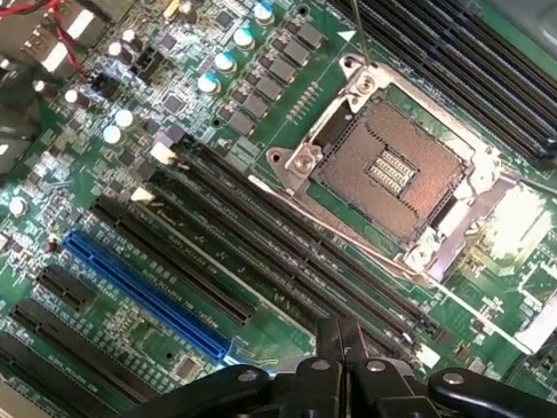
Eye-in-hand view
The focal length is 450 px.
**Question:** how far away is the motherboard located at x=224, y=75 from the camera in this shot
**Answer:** Approximately 214 millimeters.

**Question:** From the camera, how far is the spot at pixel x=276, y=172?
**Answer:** Around 213 millimeters.

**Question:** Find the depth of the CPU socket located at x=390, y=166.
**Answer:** 212 millimeters or so.

